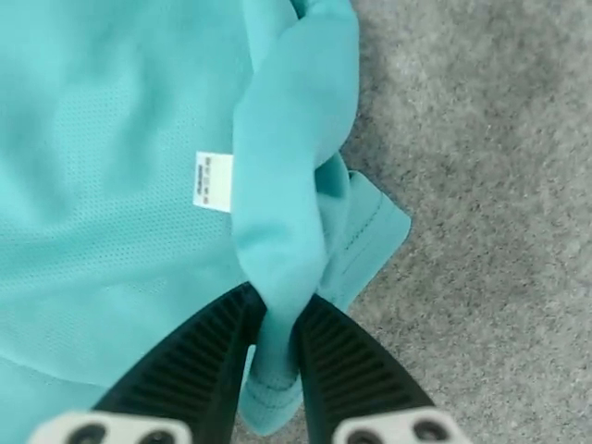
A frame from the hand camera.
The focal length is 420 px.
[request] How far away from the viewer does the white label @ column 214, row 181 sit? Answer in inches. Digits only.
[reply] 5.2
[request] What distance is the spot at pixel column 459, row 400 from the camera at? Answer in inches. Digits only.
[reply] 7.9
[request] Tell me the distance from the viewpoint to the spot at pixel column 70, row 98. Answer in inches. Digits only.
[reply] 4.9
